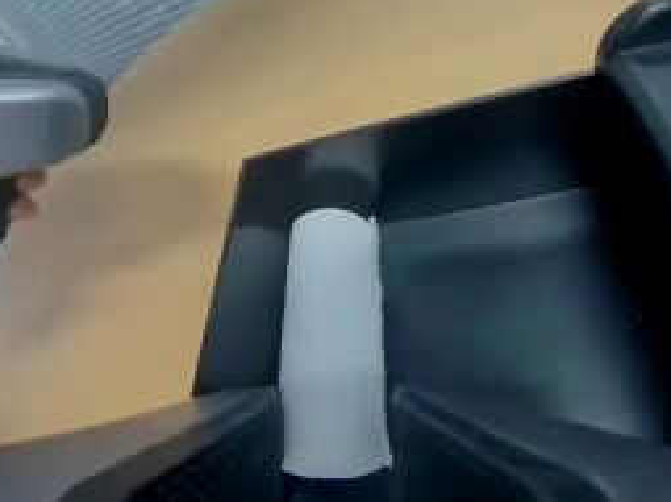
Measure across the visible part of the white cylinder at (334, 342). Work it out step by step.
Real size ≈ 2.9 cm
Endpoints: (284, 344), (384, 341)
Apparent size = √((384 - 284)² + (344 - 341)²) = 100 px
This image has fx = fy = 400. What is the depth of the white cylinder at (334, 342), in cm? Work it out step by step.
Depth = focal length × real size / apparent size = 400 × 2.9 / 100 = 11.6 cm
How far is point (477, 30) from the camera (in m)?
0.224
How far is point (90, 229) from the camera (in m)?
0.260
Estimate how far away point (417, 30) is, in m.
0.246
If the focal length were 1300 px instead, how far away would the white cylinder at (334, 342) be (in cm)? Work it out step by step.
Depth = focal length × real size / apparent size = 1300 × 2.9 / 100 = 37.7 cm
